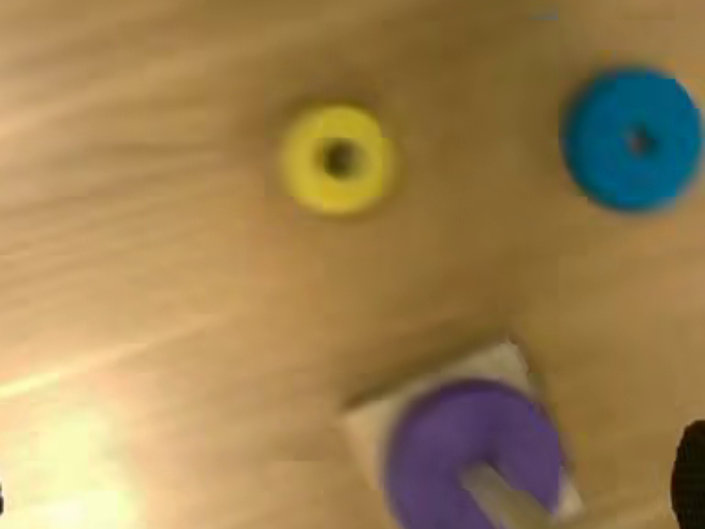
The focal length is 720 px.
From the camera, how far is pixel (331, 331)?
32.9 cm

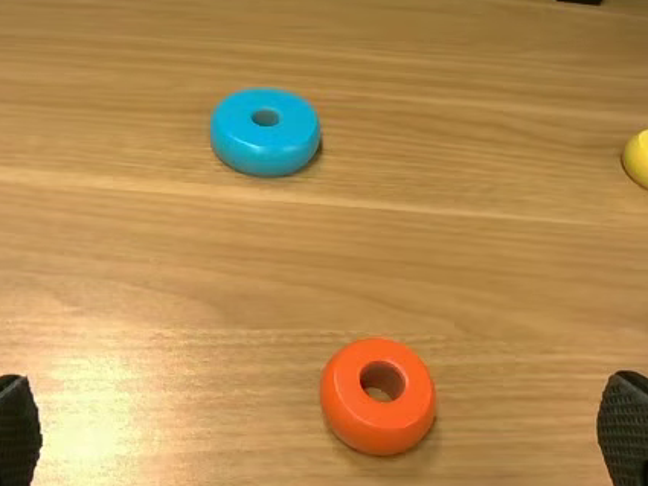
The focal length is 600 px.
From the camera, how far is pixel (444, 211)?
32.1 cm

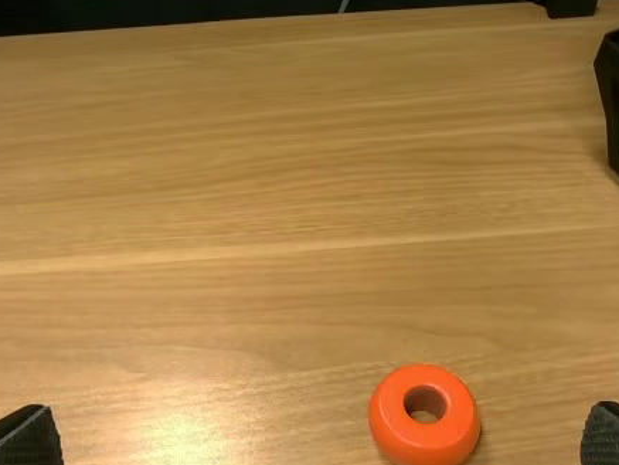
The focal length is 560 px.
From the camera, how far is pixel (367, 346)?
25.9 cm

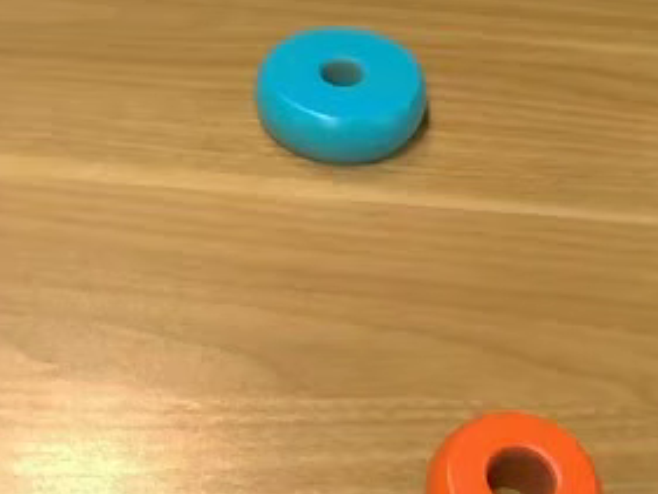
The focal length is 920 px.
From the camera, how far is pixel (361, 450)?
24.3 cm

